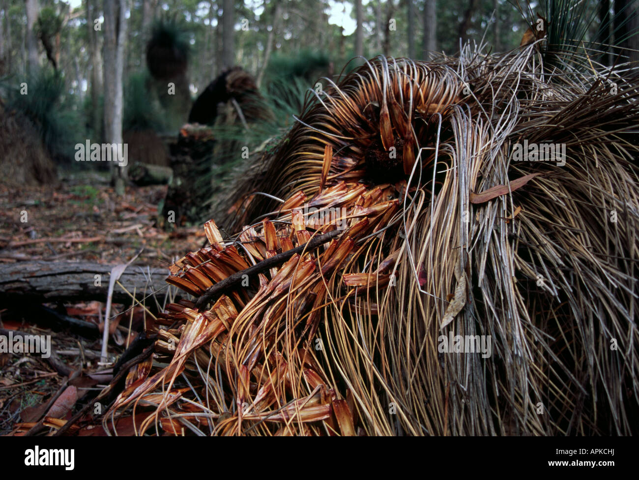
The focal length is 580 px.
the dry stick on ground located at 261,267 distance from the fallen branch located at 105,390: 0.384 meters
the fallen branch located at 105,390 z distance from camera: 1.122 meters
